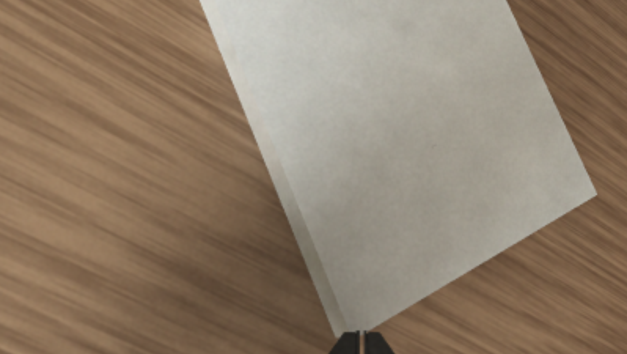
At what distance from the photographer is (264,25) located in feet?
0.384

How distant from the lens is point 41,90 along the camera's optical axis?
0.108 m

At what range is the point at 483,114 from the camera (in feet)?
0.440

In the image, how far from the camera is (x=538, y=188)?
0.443 ft

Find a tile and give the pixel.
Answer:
[393, 117]

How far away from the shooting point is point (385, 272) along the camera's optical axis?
11.4cm

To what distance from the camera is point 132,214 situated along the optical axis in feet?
0.356

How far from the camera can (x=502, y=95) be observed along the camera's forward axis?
5.44 inches

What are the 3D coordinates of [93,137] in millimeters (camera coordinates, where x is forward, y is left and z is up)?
(109, 46, 9)

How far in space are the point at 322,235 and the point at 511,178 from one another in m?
0.058

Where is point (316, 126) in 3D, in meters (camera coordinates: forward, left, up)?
(0.116, -0.001, 0.012)

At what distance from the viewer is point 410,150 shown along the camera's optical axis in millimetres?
123
